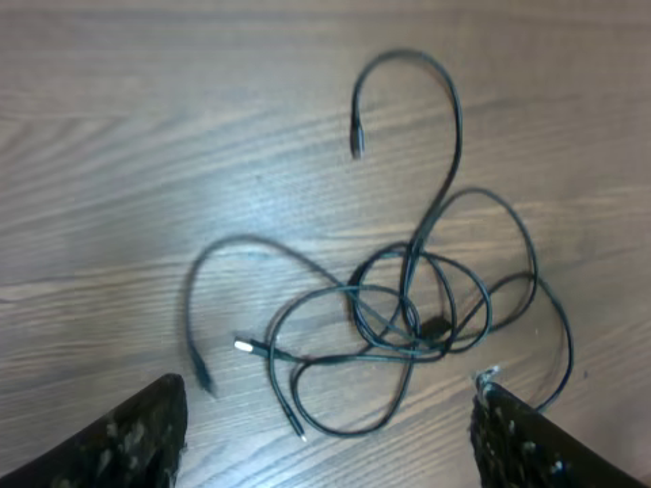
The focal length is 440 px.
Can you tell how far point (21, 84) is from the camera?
13.5 inches
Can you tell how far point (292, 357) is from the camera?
15.4 inches
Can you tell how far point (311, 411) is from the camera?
15.7 inches
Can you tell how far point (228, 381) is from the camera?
14.9 inches
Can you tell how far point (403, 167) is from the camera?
17.2 inches
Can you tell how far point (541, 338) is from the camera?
18.9 inches
